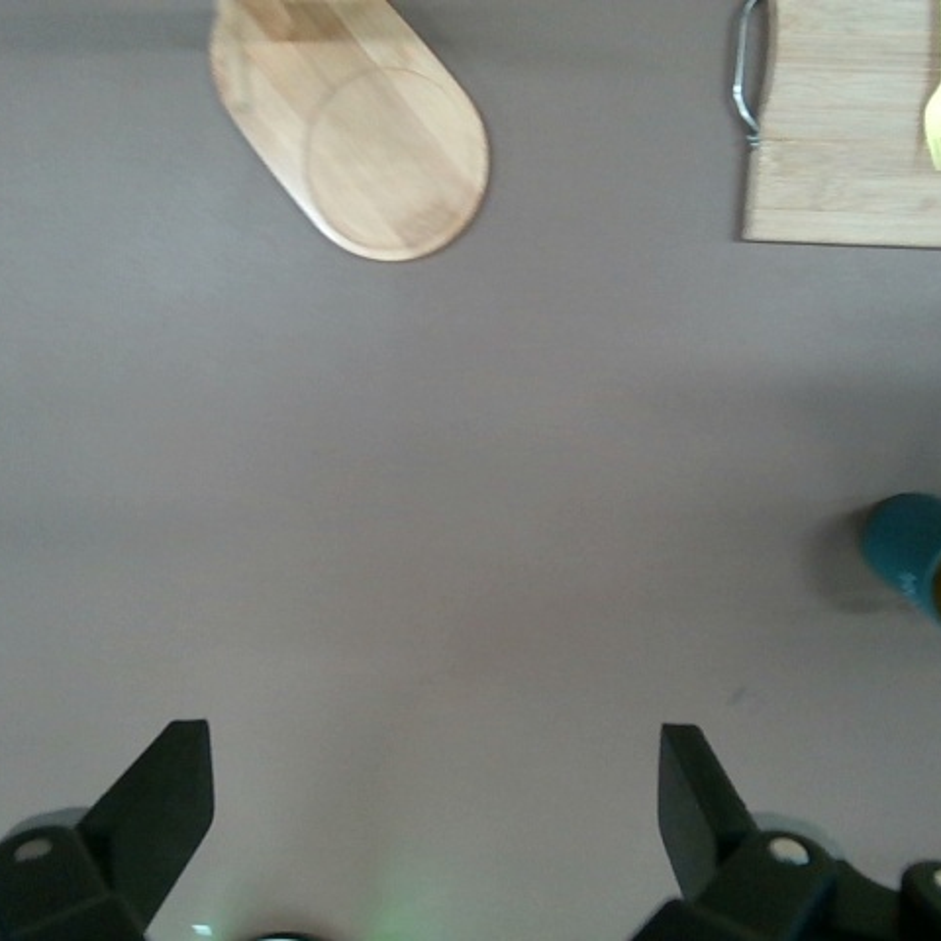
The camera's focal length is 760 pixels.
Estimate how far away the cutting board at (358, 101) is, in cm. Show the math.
True size ≈ 13.4 cm
Edges: (272, 170), (426, 48)
Size in the image = √((426 − 272)² + (170 − 48)²) = 196 px
Depth = focal length × true size / size in the image = 760 × 13.4 / 196 = 52.0 cm
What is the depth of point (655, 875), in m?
0.666
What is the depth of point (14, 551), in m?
0.609
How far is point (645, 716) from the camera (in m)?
0.632
